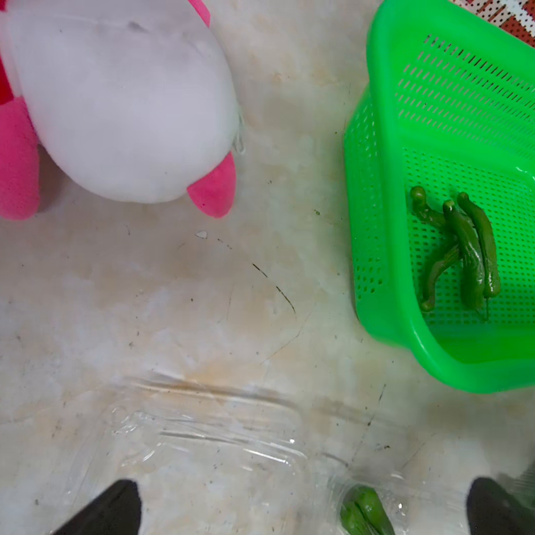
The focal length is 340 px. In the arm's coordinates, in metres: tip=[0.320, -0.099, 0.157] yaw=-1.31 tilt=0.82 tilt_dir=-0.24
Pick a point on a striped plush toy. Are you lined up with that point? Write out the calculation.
Striped plush toy: pixel (104, 79)
Spot straight below the gripper: (197, 435)
Gap right in the image ≈ -0.068 m
Gap up in the image ≈ 0.158 m
Image right, in the arm's axes = (cos(yaw), sin(yaw)) = (cos(-1.31), sin(-1.31)) = (0.258, -0.966)
Image up, in the arm's axes = (-sin(yaw), cos(yaw)) = (0.966, 0.258)
Move = gap right × image right + gap up × image up = -0.068 × (0.258, -0.966) + 0.158 × (0.966, 0.258) = (0.135, 0.106) m
Target = tip + move = (0.320, -0.099) + (0.135, 0.106) = (0.455, 0.007) m
Length of the move = √(0.135² + 0.106²) = 0.172 m
Lined up (within 0.02 m)? 0.172 ≥ 0.02, so no
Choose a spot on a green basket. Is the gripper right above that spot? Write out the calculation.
Green basket: pixel (475, 118)
Spot straight below the gripper: (197, 435)
Gap right in the image ≈ 0.247 m
Gap up in the image ≈ 0.277 m
Image right, in the arm's axes = (cos(yaw), sin(yaw)) = (cos(-1.31), sin(-1.31)) = (0.258, -0.966)
Image up, in the arm's axes = (-sin(yaw), cos(yaw)) = (0.966, 0.258)
Move = gap right × image right + gap up × image up = 0.247 × (0.258, -0.966) + 0.277 × (0.966, 0.258) = (0.331, -0.167) m
Target = tip + move = (0.320, -0.099) + (0.331, -0.167) = (0.651, -0.266) m
Length of the move = √(0.331² + (-0.167)²) = 0.371 m
Lined up (within 0.02 m)? 0.371 ≥ 0.02, so no
